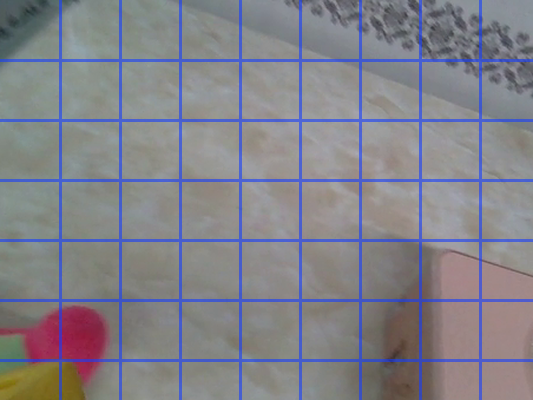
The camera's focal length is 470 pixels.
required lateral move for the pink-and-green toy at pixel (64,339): left
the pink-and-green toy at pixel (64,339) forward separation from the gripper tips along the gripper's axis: 11 centimetres
